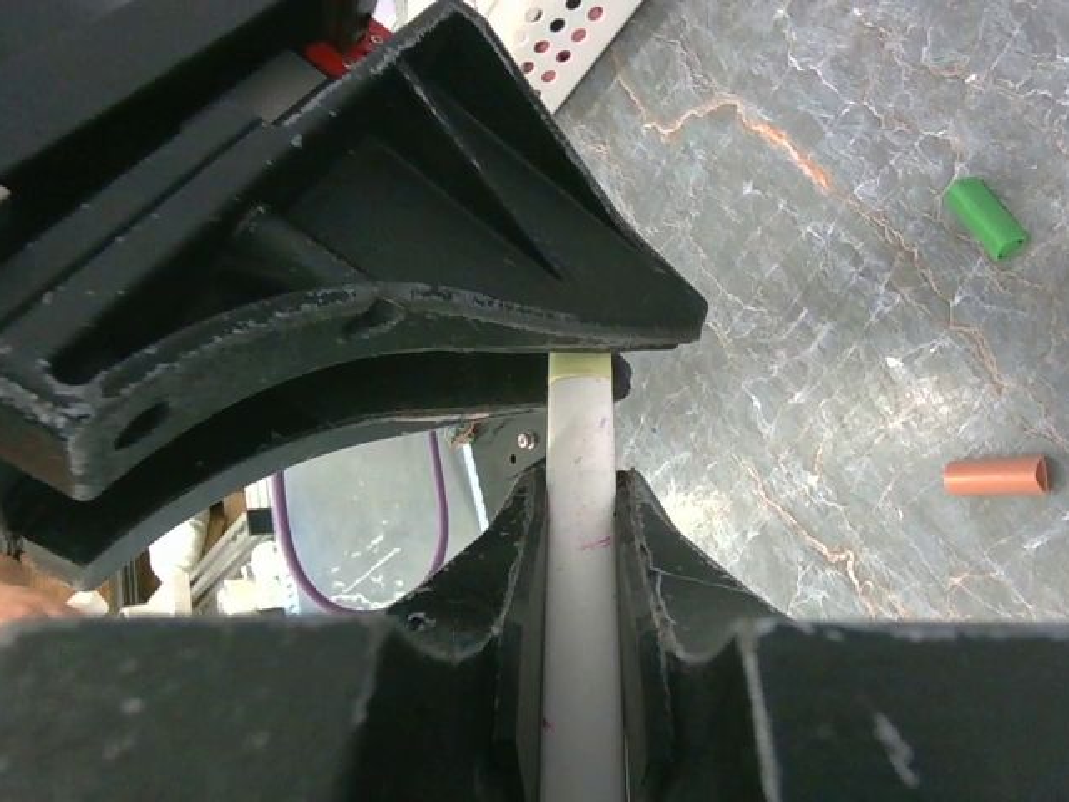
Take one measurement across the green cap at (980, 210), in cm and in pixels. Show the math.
Physical span ≈ 3.2 cm
Endpoints: (956, 183), (1015, 251)
Span in the image = √((1015 - 956)² + (251 - 183)²) = 90 px
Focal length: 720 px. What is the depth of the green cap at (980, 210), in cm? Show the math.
Depth = focal length · physical span / span in the image = 720 · 3.2 / 90 = 25.6 cm
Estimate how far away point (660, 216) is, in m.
0.374
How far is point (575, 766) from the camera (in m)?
0.098
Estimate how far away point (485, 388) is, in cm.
15.5
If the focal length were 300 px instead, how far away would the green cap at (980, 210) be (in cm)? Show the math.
Depth = focal length · physical span / span in the image = 300 · 3.2 / 90 = 10.7 cm
